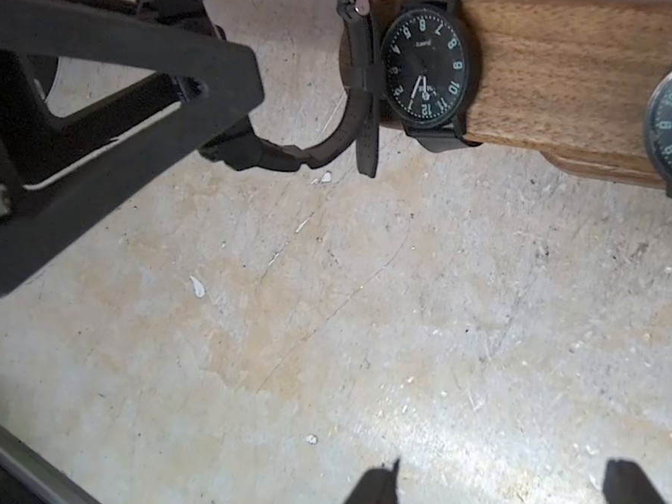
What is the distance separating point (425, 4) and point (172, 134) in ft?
0.293

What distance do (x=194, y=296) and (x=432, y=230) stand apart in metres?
0.179

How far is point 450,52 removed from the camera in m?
0.167

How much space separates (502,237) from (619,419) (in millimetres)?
99

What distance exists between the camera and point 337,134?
19.1 centimetres

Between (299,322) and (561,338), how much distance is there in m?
0.160

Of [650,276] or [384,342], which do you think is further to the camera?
[384,342]

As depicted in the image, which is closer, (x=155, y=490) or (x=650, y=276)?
(x=650, y=276)

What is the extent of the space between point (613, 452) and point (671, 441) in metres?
0.026

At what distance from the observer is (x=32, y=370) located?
0.482 metres

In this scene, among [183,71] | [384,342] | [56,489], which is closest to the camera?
[183,71]

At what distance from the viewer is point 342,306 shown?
309 millimetres

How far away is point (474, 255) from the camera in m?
0.259

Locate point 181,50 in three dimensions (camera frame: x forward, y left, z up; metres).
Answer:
(0.147, 0.037, 0.049)

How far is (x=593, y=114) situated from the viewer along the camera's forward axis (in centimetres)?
14.9

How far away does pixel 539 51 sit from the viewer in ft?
0.515

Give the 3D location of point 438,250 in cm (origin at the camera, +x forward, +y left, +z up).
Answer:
(27.2, -5.6, 0.1)

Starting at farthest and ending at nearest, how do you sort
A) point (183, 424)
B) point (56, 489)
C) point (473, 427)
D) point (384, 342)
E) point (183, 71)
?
point (56, 489), point (183, 424), point (384, 342), point (473, 427), point (183, 71)

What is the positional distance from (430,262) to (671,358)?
0.425 feet

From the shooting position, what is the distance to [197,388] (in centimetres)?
37.5

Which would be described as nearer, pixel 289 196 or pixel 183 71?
pixel 183 71

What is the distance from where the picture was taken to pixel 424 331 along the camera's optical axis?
275 mm

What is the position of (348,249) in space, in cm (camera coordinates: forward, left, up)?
(30.9, -1.0, 0.2)
